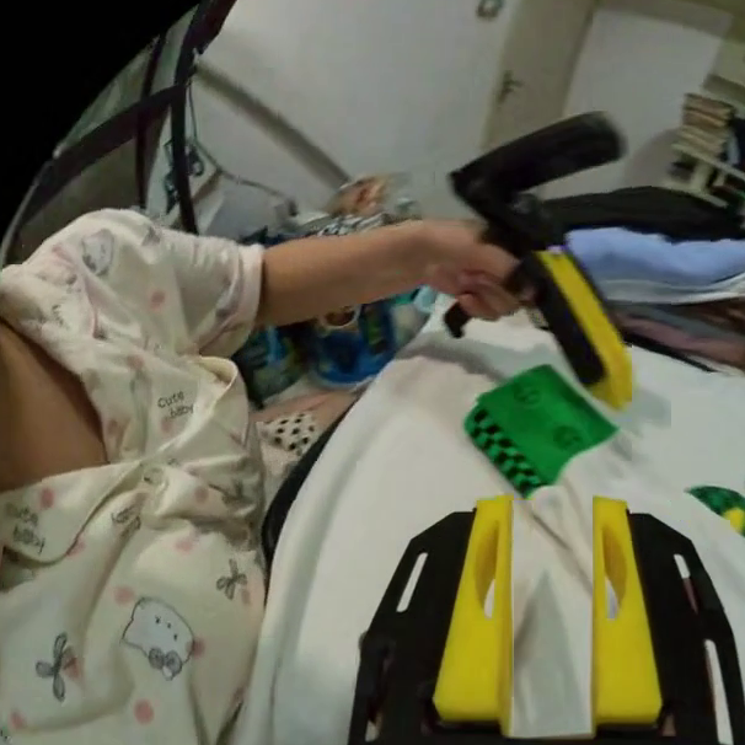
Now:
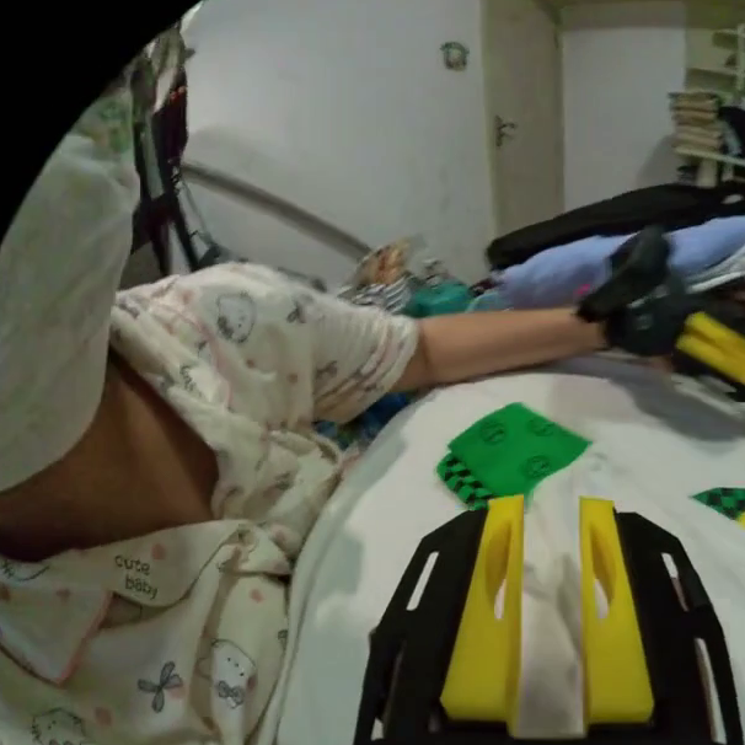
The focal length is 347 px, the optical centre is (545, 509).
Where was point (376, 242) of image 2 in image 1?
[357, 173]
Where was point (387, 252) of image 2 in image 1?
[369, 185]
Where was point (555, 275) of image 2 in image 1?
[585, 257]
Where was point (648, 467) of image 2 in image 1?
[659, 462]
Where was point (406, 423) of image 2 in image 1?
[414, 376]
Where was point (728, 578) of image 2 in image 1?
[725, 569]
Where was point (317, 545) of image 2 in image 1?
[320, 505]
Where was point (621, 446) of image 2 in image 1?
[635, 438]
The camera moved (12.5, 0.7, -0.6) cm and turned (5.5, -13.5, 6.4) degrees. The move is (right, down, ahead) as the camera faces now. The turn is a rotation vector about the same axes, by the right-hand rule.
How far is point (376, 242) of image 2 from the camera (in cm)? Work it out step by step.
Match in image 1: (357, 173)
Lens distortion: too large to triangulate
Estimated depth ≈ 162.1 cm
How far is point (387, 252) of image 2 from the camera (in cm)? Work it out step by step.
Match in image 1: (369, 185)
Lens distortion: too large to triangulate
Estimated depth ≈ 143.2 cm
